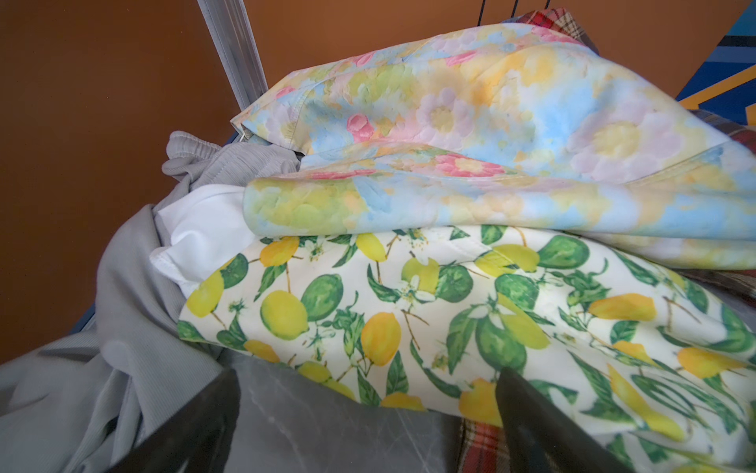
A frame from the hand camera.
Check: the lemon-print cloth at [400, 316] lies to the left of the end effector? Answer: no
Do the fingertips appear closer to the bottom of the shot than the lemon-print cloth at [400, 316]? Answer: yes
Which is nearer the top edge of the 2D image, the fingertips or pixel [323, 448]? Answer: the fingertips
